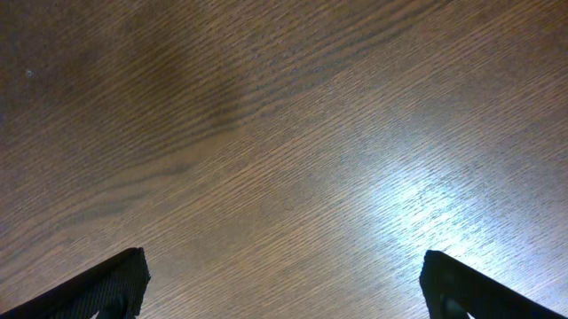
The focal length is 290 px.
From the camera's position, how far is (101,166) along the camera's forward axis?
187 millimetres

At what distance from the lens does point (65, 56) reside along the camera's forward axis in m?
0.172

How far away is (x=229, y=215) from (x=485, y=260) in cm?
19.3

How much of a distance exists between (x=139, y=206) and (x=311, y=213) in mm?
117

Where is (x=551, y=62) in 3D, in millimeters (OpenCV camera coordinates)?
(176, -63, 186)

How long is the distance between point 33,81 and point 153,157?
0.083 m

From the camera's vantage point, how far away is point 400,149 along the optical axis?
19.4 centimetres

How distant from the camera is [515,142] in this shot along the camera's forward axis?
196 millimetres

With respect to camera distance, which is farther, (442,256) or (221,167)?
(221,167)

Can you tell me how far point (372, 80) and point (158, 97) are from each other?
5.34 inches

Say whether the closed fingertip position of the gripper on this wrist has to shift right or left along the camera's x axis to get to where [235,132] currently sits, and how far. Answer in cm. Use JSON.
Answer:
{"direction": "left", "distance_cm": 2.9}

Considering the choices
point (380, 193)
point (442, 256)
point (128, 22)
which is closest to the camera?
point (442, 256)

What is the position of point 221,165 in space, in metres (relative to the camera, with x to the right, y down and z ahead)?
(-0.040, 0.005, 0.190)

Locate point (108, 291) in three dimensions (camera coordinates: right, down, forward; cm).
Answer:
(-4.6, 3.5, 7.5)

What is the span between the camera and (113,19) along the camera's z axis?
0.556ft

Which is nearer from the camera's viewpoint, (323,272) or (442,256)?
(442,256)

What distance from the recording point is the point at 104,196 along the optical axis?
191mm

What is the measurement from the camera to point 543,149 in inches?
7.81

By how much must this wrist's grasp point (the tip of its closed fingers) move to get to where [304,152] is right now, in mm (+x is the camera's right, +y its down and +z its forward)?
(16, -39, 96)

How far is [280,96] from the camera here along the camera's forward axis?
0.183 metres

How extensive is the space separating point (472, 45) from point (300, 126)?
121 millimetres

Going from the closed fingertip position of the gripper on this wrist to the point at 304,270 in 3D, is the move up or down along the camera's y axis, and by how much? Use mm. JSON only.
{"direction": "down", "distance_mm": 47}

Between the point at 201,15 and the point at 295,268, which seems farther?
the point at 295,268

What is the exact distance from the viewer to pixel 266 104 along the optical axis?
184mm

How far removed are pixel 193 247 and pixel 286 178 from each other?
0.082 m

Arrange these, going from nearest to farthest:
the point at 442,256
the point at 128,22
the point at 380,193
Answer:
1. the point at 442,256
2. the point at 128,22
3. the point at 380,193

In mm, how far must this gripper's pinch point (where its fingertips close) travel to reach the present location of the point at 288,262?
119
